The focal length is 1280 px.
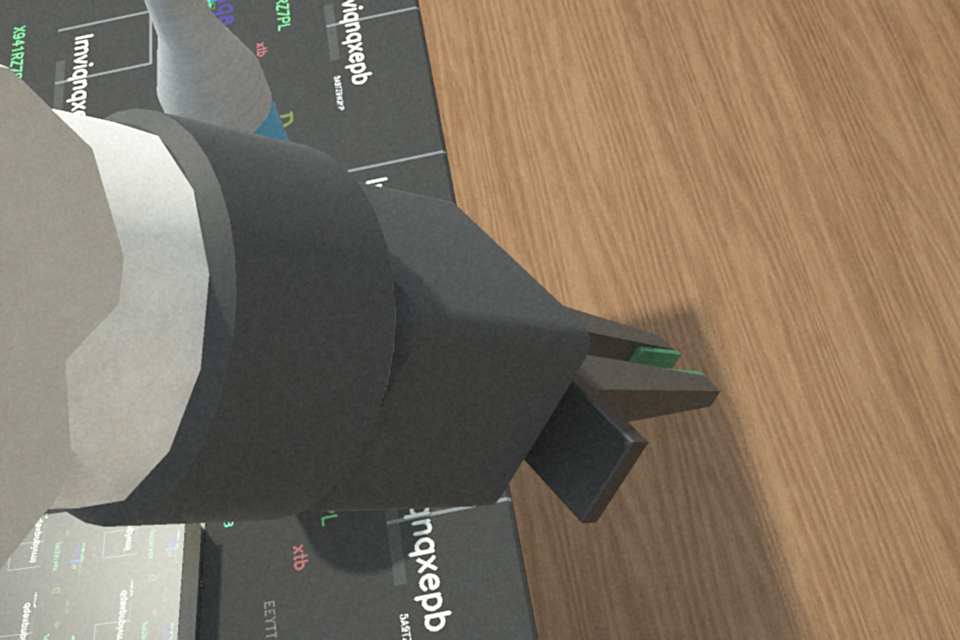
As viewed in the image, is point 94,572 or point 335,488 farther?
point 94,572

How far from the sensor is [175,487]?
0.209 metres

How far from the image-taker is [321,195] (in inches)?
8.83

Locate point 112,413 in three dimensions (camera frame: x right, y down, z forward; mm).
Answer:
(-56, 14, 195)

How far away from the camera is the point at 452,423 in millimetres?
254

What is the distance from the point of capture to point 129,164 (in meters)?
0.202

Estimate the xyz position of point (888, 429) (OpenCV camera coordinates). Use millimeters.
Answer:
(448, 120, 1408)

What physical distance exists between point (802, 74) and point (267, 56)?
3.267 ft

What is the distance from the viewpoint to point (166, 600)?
2.162ft

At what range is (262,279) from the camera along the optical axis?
0.206 m

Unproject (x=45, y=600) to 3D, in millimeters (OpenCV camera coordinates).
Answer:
(-226, 146, 669)

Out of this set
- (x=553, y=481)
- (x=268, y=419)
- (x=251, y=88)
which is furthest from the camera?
(x=251, y=88)

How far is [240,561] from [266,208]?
1.715 feet

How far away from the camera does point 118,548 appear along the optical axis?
680 millimetres

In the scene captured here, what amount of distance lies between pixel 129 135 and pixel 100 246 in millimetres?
34

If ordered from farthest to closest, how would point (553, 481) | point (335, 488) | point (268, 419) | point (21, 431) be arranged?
1. point (553, 481)
2. point (335, 488)
3. point (268, 419)
4. point (21, 431)

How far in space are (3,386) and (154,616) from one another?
1.674ft

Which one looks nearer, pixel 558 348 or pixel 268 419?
pixel 268 419

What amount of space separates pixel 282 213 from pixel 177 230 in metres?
0.020

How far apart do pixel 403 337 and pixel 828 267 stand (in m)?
1.380

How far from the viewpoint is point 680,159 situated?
1670mm

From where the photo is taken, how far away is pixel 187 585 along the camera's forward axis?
680 millimetres

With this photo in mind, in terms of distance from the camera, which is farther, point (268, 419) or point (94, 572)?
point (94, 572)
